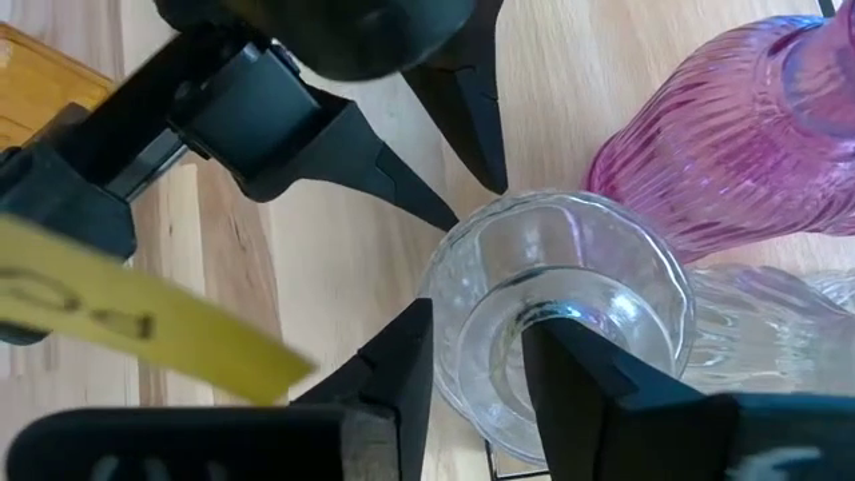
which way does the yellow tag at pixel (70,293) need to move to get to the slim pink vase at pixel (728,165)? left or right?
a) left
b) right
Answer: b)
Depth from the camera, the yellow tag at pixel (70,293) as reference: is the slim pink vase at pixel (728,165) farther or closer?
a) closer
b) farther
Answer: b)
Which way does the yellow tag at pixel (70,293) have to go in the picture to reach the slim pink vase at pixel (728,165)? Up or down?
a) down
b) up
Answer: b)
